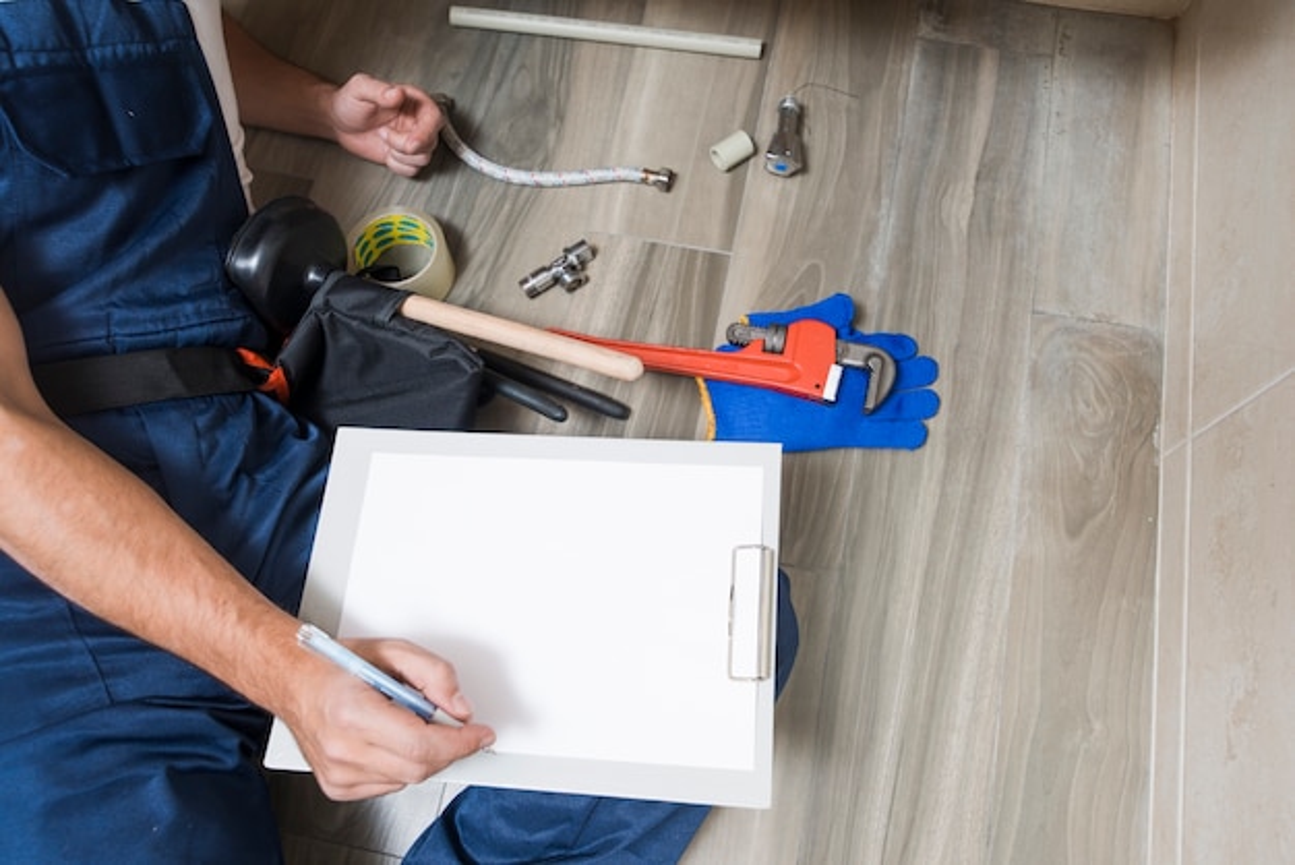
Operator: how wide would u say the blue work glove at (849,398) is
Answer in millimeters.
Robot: 138 mm
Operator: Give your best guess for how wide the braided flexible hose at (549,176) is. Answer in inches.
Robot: 0.6 in
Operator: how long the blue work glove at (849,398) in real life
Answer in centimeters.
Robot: 21.7 cm
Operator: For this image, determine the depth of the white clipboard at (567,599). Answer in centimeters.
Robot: 123.2 cm
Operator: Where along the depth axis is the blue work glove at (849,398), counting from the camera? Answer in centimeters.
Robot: 155.0 cm
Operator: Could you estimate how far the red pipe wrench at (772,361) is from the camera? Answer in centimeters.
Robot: 153.9 cm
